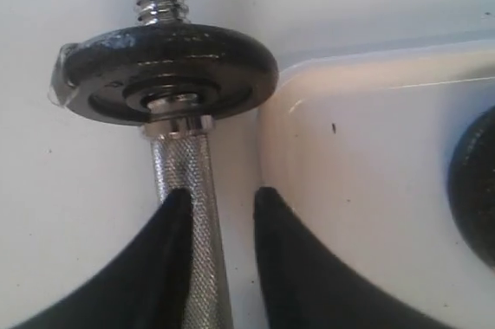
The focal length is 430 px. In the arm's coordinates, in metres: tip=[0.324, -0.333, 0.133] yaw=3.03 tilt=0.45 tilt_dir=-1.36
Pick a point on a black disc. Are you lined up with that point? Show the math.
Black disc: pixel (107, 77)
Going straight down, the gripper lands at: (249, 180)
Gap right in the picture ≈ -0.042 m
Gap up in the picture ≈ 0.044 m
Picture right, in the arm's axes = (cos(yaw), sin(yaw)) = (cos(3.03), sin(3.03)) = (-0.994, 0.111)
Picture up, in the arm's axes = (-sin(yaw), cos(yaw)) = (-0.111, -0.994)
Move = gap right × picture right + gap up × picture up = -0.042 × (-0.994, 0.111) + 0.044 × (-0.111, -0.994) = (0.037, -0.048) m
Target = tip + move = (0.324, -0.333) + (0.037, -0.048) = (0.361, -0.381) m
Length of the move = √(0.037² + (-0.048)²) = 0.061 m
Lined up (within 0.02 m)? 0.061 ≥ 0.02, so no
